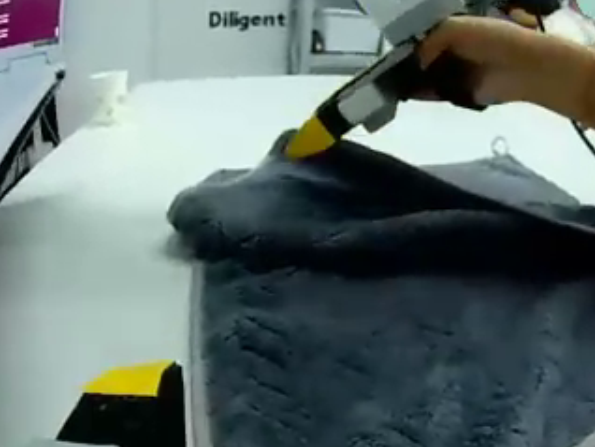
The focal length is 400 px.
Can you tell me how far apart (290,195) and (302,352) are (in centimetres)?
12.7

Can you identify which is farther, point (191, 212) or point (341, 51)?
point (341, 51)

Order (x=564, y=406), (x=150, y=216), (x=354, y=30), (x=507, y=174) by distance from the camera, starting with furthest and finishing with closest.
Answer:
(x=354, y=30), (x=507, y=174), (x=150, y=216), (x=564, y=406)

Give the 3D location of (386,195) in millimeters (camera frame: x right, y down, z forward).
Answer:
(63, -20, 276)

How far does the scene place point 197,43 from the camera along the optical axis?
2438 millimetres

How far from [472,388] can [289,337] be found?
0.10 m

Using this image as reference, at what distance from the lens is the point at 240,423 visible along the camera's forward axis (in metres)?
0.16

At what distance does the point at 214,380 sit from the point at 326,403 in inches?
2.15

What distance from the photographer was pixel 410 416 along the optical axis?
154 millimetres

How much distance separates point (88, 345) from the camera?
0.20m

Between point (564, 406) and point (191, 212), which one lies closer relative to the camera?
point (564, 406)

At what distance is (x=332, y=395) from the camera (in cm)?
16.9

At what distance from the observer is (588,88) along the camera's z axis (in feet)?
0.65

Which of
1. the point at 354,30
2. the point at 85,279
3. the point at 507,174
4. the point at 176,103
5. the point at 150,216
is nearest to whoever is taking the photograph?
the point at 85,279

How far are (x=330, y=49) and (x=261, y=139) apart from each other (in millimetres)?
2001

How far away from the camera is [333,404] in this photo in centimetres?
16.4

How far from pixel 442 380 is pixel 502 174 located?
0.975 feet

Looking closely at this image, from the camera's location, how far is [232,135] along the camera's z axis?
542mm

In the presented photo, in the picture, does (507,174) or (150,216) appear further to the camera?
(507,174)

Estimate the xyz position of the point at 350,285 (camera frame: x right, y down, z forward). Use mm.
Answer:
(32, 38, 240)

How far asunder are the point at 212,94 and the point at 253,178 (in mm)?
595

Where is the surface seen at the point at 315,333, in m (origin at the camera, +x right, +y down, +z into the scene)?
(0.007, 0.058, 0.205)

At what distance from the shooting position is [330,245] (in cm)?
25.1
